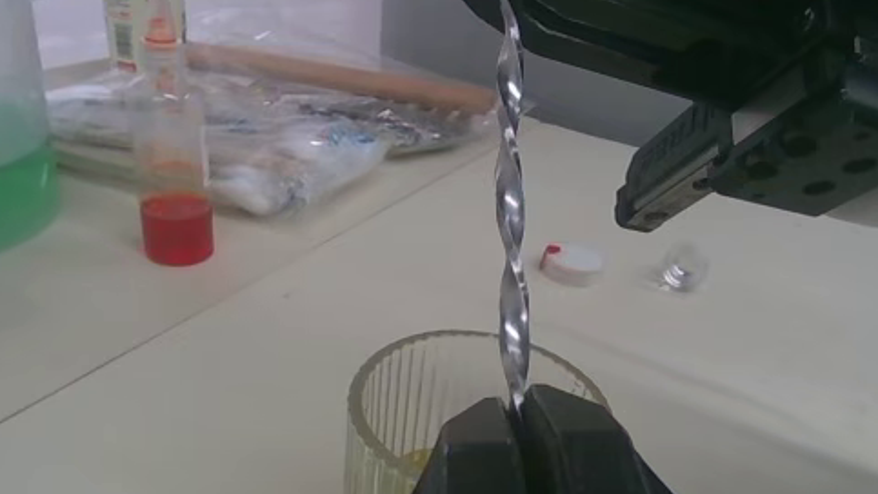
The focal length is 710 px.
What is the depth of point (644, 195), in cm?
17.7
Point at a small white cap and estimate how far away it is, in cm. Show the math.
Position in the image: (568, 264)
Edges: (544, 256), (599, 274)
Apparent span = sqrt((599 - 544)**2 + (274 - 256)**2) = 58 px
Physical span ~ 3.5 cm
Distance from the camera = focal length * physical span / apparent span = 710 * 3.5 / 58 = 42.8 cm
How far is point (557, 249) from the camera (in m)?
0.444
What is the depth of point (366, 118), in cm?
53.7
